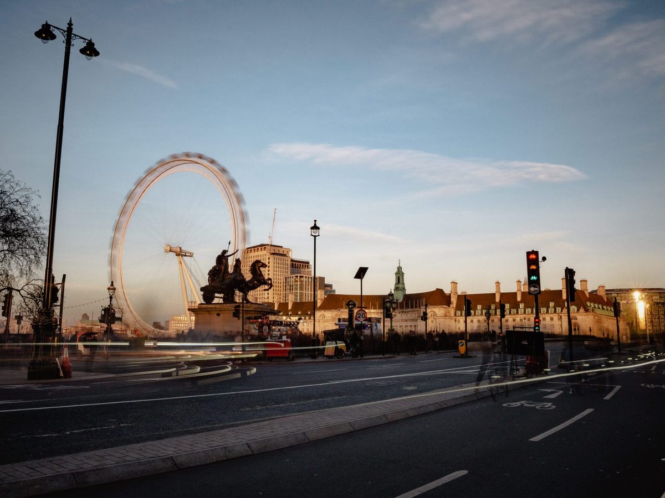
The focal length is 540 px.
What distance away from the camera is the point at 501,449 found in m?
7.57

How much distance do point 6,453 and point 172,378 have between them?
13504mm

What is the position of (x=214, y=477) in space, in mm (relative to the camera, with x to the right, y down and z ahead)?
(-1315, 2550, 5946)

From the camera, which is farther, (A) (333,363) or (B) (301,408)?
(A) (333,363)

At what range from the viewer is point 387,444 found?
7878 mm

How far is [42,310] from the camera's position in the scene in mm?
18513

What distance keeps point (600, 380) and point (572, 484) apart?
1457cm

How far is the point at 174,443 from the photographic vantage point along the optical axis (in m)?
7.10

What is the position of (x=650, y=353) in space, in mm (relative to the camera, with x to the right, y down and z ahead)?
(25293, 8374, 43619)

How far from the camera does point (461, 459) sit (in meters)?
6.93

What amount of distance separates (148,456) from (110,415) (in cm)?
443

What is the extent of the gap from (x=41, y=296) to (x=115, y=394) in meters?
28.6

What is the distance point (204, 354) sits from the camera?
33.1 m

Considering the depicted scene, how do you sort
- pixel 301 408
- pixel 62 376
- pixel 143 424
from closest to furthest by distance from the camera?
pixel 143 424
pixel 301 408
pixel 62 376

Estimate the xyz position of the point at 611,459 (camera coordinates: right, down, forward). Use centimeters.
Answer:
(360, 273, 707)

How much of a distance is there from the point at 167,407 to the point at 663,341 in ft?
261

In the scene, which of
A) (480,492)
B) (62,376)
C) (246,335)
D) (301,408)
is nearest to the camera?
(480,492)

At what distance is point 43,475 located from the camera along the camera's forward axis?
5.40 metres

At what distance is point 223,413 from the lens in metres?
10.7

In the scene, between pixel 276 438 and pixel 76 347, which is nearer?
pixel 276 438

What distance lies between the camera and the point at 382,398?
13540mm

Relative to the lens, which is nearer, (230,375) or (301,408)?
(301,408)

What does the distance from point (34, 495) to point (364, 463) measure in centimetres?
365
